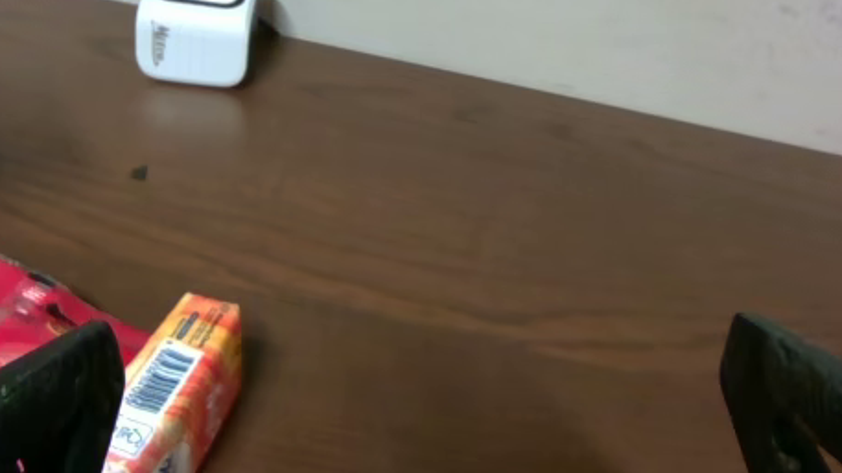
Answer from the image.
Query: What's the remaining forward stroke to the package located at (x=187, y=367)? No need to be exact.
Result: 9 cm.
Query: Is the gripper's aim off the package located at (x=187, y=367) by no more than 5 cm? (yes/no)
Result: No.
